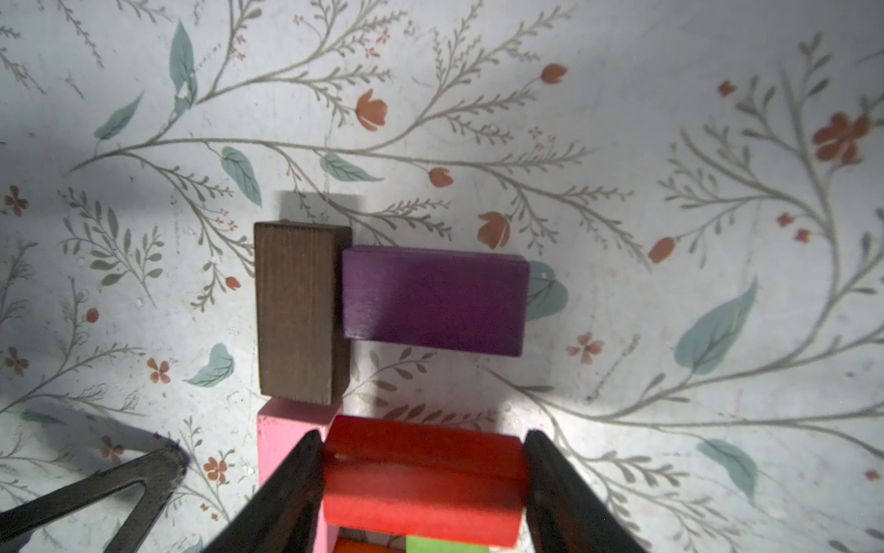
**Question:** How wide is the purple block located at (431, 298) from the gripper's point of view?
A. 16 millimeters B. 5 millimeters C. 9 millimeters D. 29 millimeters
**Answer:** D

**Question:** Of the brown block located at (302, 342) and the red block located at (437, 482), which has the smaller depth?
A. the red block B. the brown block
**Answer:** A

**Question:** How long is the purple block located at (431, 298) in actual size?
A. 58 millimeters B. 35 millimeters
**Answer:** A

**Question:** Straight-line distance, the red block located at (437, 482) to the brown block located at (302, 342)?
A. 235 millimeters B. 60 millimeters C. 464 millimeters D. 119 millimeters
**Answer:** B

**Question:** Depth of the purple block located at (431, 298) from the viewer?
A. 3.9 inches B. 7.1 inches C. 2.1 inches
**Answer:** A

